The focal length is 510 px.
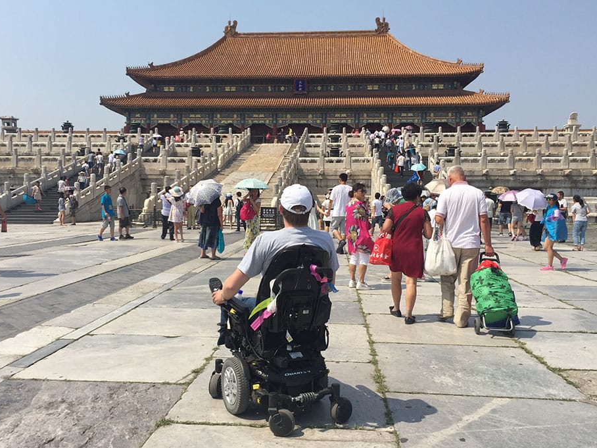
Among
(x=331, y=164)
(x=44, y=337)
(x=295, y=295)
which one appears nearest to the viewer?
(x=295, y=295)

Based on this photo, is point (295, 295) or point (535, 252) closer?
point (295, 295)

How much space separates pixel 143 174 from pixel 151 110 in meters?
22.5

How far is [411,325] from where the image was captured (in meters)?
5.86

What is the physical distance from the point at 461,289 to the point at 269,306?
3.40m

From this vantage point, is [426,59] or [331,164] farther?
[426,59]

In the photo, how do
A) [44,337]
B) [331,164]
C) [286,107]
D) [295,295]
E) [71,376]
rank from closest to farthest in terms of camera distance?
[295,295]
[71,376]
[44,337]
[331,164]
[286,107]

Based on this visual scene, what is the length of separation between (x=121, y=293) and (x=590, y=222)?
23.9 metres

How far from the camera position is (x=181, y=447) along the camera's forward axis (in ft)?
9.64

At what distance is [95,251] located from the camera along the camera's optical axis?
11.9 m

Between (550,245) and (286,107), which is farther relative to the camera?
(286,107)

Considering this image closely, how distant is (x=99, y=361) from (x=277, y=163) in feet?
83.7

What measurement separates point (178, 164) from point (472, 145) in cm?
1700

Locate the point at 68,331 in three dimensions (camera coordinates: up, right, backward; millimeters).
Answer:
(-1126, -2422, -5338)

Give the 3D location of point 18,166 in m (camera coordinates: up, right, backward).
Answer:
(3.41, -16.51, -29.92)

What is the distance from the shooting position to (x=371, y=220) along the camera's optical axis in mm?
18402

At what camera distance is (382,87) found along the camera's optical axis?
161ft

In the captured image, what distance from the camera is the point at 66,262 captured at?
9.96m

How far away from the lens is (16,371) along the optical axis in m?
4.15

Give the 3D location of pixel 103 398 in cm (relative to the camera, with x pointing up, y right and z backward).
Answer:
(-124, -139, -362)

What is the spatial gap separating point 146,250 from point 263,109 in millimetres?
37360

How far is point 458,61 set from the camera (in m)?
49.8

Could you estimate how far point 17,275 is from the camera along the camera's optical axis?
8.31 metres
